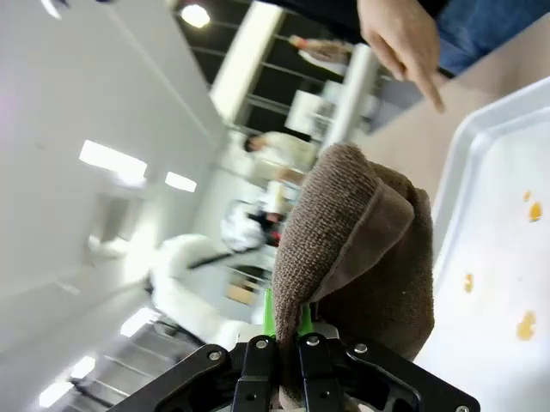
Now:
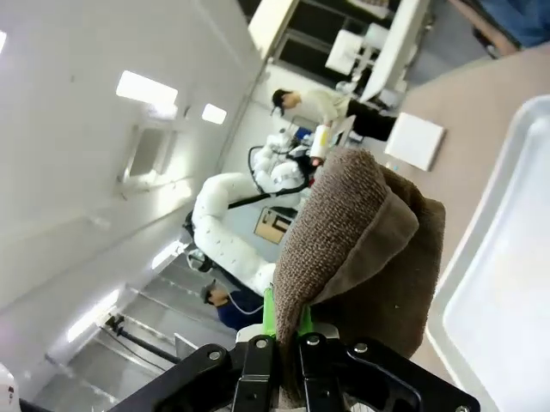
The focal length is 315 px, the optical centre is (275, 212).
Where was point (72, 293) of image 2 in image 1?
[44, 360]
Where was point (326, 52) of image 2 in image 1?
[285, 114]
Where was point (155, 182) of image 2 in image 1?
[122, 249]
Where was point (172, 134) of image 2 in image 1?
[138, 202]
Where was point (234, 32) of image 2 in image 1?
[196, 100]
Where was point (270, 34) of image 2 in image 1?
[231, 101]
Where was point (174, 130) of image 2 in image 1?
[140, 198]
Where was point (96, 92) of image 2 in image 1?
[62, 156]
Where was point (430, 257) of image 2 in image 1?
moved
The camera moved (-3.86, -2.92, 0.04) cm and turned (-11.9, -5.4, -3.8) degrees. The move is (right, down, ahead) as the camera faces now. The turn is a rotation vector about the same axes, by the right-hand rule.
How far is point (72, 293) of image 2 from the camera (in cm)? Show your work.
Same point in image 1: (44, 360)
Lens distortion: too large to triangulate
Depth ≈ 245.7 cm
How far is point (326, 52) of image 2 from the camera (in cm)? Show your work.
Same point in image 1: (285, 114)
Lens distortion: too large to triangulate
Depth ≈ 490.9 cm
